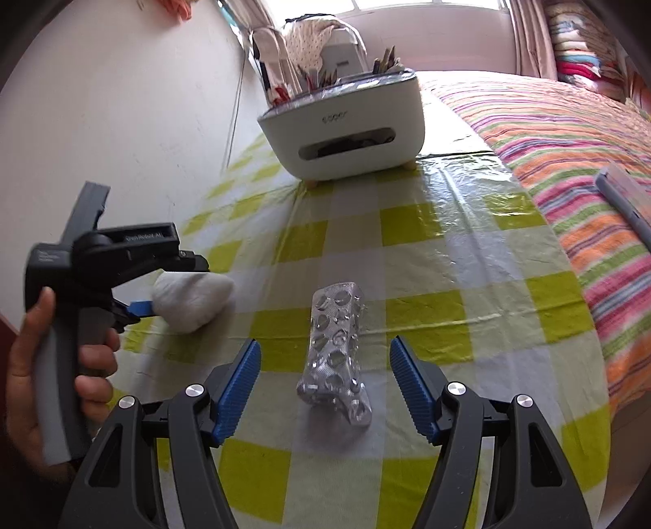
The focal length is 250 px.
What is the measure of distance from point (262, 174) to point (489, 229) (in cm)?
38.9

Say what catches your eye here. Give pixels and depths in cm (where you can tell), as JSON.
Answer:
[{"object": "white box", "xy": [345, 134], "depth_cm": 23.8}, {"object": "crumpled silver blister pack", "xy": [336, 355], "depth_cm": 14.3}, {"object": "bed", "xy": [569, 142]}]

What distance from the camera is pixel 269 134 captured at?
0.858ft

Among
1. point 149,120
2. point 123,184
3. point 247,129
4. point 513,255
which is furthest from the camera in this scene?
point 247,129

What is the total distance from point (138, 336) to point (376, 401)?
29.9 cm

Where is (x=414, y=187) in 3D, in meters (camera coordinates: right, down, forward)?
(0.099, -0.100, 0.254)

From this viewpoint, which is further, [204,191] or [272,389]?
[204,191]

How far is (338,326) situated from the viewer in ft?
0.511

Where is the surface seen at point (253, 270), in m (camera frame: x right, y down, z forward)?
(-0.075, -0.007, 0.253)

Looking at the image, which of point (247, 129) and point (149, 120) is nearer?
point (149, 120)

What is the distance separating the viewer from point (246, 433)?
14.3 centimetres

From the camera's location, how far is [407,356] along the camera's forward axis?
98mm

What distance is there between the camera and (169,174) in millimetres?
611

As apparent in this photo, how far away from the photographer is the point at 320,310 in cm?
17.2

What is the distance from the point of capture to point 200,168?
29.04 inches

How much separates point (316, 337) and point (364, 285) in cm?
5.9

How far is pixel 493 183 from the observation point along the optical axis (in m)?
0.218

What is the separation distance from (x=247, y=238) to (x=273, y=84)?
137.3 centimetres
